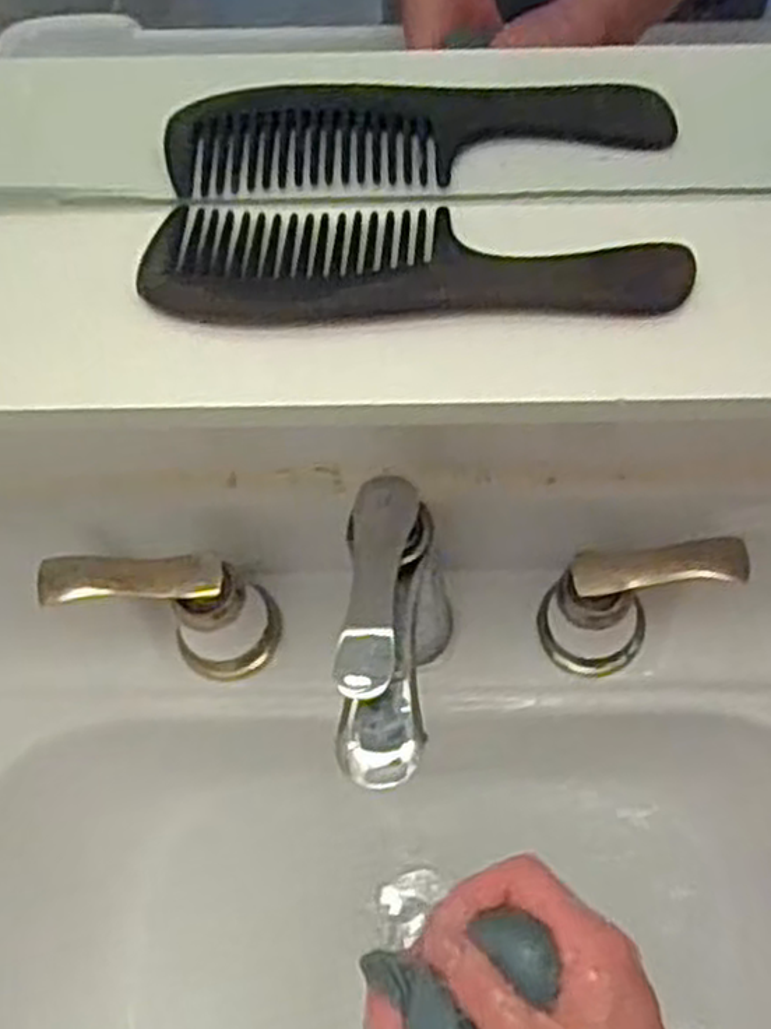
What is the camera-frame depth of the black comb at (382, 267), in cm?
37.1
